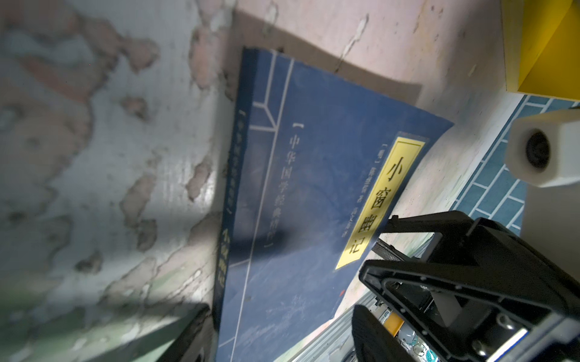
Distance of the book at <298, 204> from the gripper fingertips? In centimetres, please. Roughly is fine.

The gap is 5 cm.

